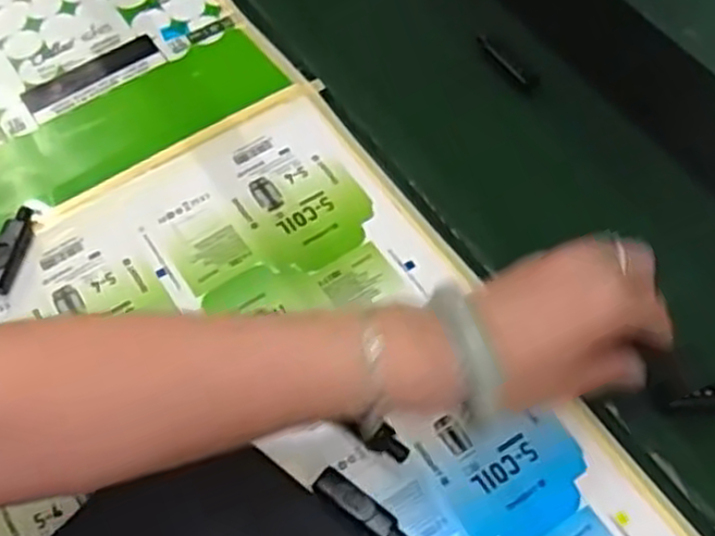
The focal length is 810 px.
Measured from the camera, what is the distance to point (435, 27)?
2.039 ft

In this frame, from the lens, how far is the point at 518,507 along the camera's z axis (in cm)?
40.8

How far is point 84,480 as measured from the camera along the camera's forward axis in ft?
1.087

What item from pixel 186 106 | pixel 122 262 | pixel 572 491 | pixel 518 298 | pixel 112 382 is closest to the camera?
pixel 112 382

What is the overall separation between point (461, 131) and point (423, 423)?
25.3cm

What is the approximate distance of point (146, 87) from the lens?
556 mm

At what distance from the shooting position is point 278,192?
1.677 feet

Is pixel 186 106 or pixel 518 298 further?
pixel 186 106

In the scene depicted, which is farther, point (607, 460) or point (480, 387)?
point (607, 460)

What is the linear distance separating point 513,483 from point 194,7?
40.2cm

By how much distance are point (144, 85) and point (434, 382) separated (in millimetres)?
328

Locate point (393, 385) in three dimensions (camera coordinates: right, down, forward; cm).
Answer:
(1.5, 5.0, 34.3)

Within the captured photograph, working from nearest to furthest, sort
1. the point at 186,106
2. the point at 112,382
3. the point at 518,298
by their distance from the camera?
the point at 112,382
the point at 518,298
the point at 186,106

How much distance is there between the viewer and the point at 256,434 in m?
0.346

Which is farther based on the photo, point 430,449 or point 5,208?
point 5,208

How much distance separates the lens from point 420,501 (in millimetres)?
411

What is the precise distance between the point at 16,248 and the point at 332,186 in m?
0.194

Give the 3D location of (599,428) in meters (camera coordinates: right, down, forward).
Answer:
(0.128, 0.085, 0.431)

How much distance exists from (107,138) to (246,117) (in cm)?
9.2

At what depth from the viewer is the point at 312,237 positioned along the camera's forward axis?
0.492 metres

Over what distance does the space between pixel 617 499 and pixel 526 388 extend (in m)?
0.102

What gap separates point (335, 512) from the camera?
0.401 metres

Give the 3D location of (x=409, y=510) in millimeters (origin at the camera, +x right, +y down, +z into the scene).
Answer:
(26, 123, 409)
